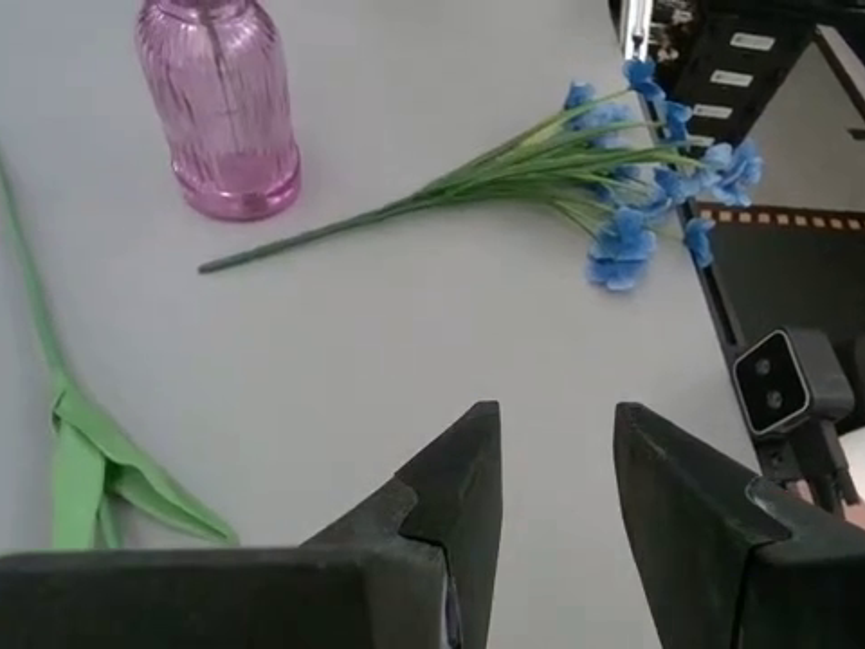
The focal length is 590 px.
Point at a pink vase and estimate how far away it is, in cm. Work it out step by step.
Pixel: (220, 109)
Edge pixels: (160, 116), (288, 95)
Size in the image = sqrt((288 - 160)^2 + (116 - 95)^2) = 130 px
True size: about 5.8 cm
Depth = focal length * true size / size in the image = 590 * 5.8 / 130 = 26.3 cm
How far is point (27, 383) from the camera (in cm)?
25.0
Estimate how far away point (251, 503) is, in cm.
24.3
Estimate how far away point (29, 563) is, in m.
0.036
